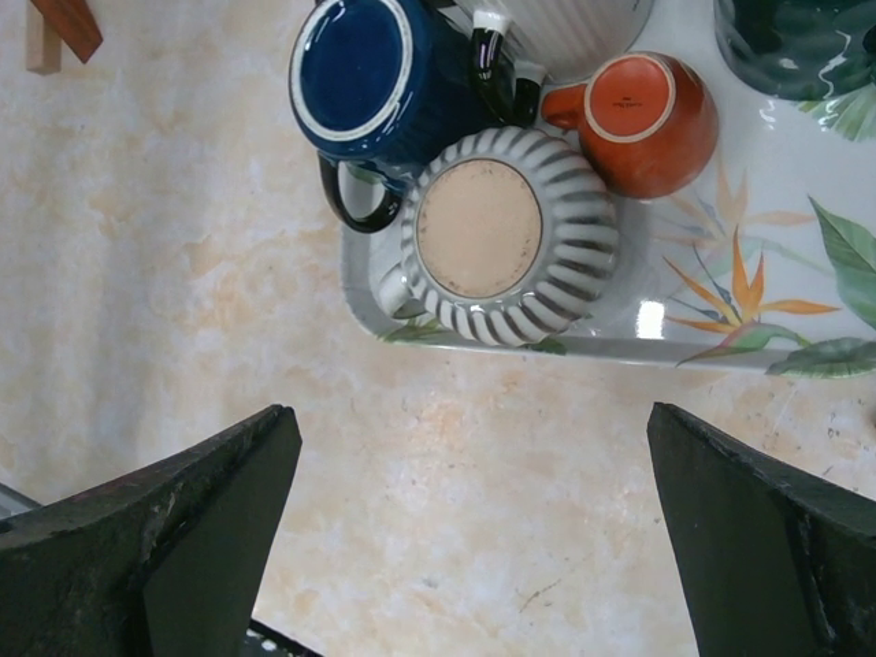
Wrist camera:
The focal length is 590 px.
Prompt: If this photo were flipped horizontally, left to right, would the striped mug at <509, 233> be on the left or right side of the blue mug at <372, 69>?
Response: left

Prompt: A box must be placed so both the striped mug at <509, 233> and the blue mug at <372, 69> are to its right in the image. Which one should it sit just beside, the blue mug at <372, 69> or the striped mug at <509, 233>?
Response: the blue mug

